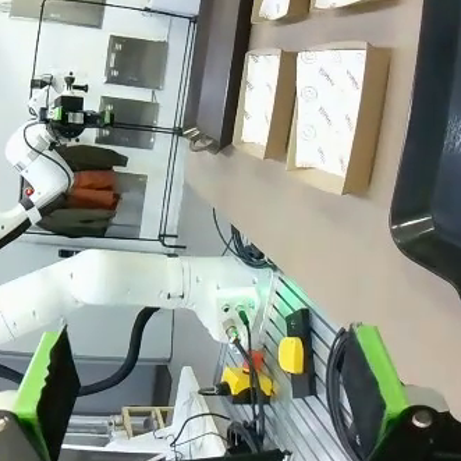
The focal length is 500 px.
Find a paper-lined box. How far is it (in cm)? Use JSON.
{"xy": [269, 68], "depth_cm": 65.2}
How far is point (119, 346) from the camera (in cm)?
471.0
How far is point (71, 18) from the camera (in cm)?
414.9
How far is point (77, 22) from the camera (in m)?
4.171
